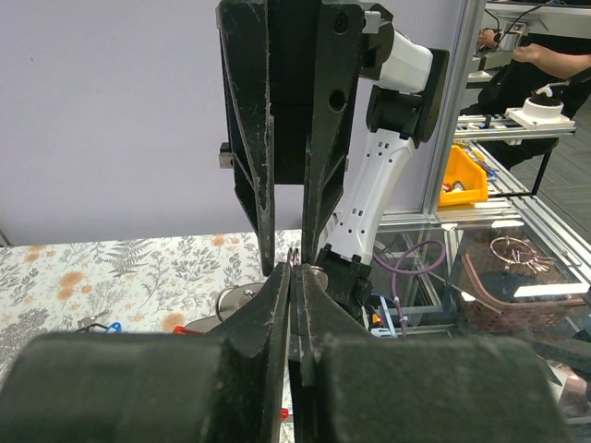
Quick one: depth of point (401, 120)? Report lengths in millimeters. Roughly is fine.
504

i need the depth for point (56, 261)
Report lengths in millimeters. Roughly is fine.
764

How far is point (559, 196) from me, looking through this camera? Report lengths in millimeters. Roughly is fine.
2354

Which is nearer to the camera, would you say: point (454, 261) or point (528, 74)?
point (454, 261)

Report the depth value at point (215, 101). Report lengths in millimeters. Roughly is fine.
696

